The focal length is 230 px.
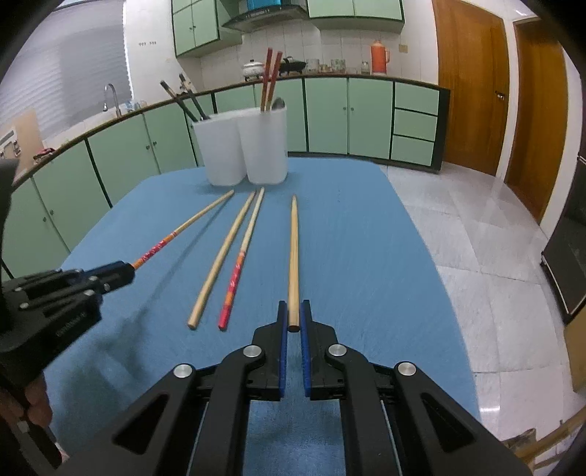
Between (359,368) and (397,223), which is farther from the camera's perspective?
(397,223)

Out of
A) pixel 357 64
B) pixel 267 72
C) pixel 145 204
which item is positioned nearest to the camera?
pixel 267 72

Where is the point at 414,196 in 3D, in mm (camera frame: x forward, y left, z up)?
(1279, -783, 342)

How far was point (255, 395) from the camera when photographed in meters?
0.06

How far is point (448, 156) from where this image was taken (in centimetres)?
182.3

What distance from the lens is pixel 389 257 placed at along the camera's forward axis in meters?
0.21

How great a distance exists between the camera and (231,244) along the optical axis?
0.24 meters

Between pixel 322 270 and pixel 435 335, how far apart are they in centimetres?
11.4

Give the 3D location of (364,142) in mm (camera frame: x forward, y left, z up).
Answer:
(1638, -593, 886)

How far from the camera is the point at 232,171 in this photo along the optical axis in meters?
0.35

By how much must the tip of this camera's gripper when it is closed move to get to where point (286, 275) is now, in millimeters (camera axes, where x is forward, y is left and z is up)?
(71, 7, 13)

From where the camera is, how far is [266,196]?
0.32m

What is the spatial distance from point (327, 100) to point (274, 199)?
167.0cm

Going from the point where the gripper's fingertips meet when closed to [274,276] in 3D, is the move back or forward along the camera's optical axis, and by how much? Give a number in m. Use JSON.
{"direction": "forward", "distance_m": 0.071}

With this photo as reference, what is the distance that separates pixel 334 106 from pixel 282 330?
1.89m

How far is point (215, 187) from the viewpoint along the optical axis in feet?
1.20

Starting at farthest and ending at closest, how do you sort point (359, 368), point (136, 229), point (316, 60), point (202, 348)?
1. point (316, 60)
2. point (136, 229)
3. point (202, 348)
4. point (359, 368)

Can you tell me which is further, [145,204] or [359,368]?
[145,204]

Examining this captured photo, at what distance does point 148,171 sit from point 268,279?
1.64 metres

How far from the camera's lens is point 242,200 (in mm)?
318

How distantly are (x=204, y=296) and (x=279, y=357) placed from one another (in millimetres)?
130

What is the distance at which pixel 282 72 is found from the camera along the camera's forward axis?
1.63m

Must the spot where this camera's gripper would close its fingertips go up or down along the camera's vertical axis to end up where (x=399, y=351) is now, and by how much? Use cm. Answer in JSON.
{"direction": "down", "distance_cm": 3.6}

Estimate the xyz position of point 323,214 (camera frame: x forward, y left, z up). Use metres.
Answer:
(0.272, -0.037, 0.043)

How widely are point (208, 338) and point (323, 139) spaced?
191.9 cm

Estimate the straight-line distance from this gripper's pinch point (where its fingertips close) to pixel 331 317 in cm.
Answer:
4.8

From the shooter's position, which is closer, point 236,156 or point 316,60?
point 236,156
